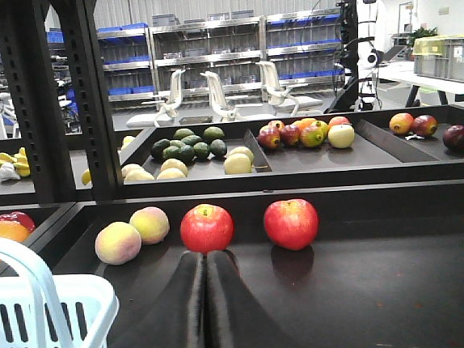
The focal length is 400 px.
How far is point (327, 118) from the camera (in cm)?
154.8
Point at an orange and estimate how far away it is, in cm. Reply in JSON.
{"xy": [3, 228], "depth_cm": 75.0}
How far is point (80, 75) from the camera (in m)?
0.805
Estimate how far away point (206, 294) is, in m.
0.099
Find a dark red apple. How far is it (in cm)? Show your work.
Pixel: (423, 127)
Opposite edges: (420, 135), (429, 116)
Apparent size = √((429 - 420)² + (135 - 116)²) = 21 px
Real size ≈ 6.7 cm
Distance from the camera = focal length · real size / apparent size = 400 · 6.7 / 21 = 127.6 cm
